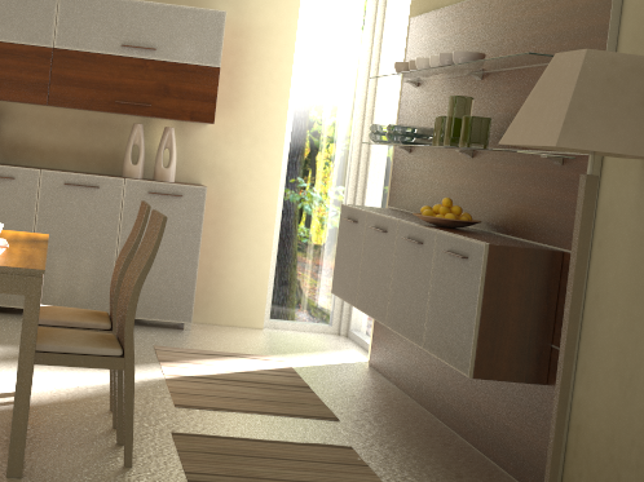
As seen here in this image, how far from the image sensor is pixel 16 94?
758 cm

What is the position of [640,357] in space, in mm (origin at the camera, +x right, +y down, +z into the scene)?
(1151, 420, 4358)

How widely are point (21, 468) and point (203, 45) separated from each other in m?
4.24

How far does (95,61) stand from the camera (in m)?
7.68

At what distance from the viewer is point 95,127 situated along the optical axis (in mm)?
8057

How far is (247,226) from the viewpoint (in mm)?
8380

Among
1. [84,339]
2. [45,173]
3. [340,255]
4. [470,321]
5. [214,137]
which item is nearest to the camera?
[84,339]

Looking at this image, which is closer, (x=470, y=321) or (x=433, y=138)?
(x=470, y=321)

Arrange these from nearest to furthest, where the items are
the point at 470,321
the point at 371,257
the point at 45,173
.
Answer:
the point at 470,321 < the point at 371,257 < the point at 45,173

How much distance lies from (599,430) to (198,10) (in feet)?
14.4

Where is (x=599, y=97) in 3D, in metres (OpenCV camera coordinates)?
(0.92, -0.48, 3.96)

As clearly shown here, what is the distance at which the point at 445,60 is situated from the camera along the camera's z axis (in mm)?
5985

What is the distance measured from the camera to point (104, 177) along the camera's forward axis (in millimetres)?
7772

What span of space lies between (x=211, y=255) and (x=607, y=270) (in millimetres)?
4142

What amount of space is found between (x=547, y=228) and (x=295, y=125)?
3.66 m

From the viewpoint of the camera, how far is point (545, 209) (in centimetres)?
517

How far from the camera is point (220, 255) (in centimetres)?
836

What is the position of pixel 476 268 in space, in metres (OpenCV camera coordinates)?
(0.64, 0.11, 4.94)

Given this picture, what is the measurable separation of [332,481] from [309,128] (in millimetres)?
4173

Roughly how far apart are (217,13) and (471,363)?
151 inches

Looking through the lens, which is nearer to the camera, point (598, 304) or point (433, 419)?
point (598, 304)

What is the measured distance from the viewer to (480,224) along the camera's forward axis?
5.89m

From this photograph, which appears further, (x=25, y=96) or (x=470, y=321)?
(x=25, y=96)
